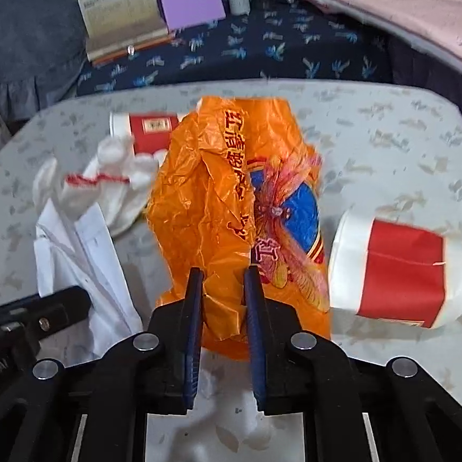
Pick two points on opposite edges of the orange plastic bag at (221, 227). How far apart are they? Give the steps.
Real size ≈ 8.0 cm
Edge pixels: (153, 232), (318, 222)
Apparent size = √((318 − 153)² + (232 − 222)²) = 165 px
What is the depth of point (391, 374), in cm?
6.2
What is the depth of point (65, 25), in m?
0.738
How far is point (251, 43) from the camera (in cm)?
64.4
